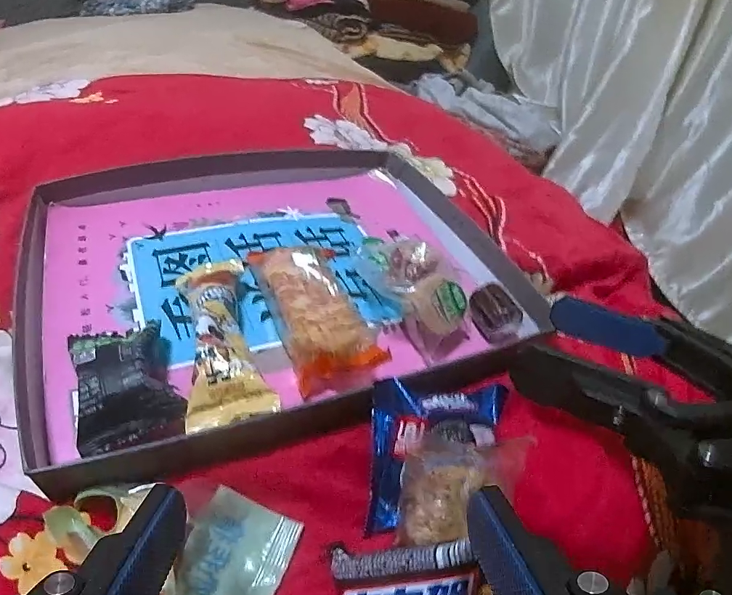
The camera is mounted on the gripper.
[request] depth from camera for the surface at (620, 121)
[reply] 127.8cm
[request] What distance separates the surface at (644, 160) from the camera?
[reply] 129.5cm
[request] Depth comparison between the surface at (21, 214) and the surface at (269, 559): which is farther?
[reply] The surface at (21, 214)
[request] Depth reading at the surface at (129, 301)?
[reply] 23.2cm
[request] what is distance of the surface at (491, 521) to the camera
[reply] 9.3cm
